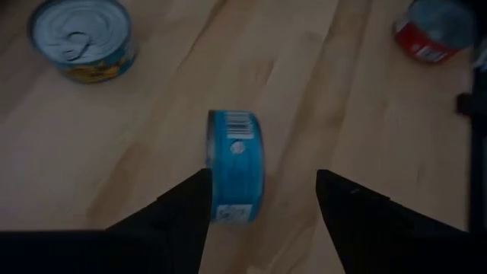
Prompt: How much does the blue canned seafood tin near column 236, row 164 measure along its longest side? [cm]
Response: Approx. 7.5 cm.

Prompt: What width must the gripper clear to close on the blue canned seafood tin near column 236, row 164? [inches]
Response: Approx. 1.4 in.

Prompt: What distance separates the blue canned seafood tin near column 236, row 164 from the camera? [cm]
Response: Approx. 15.0 cm.

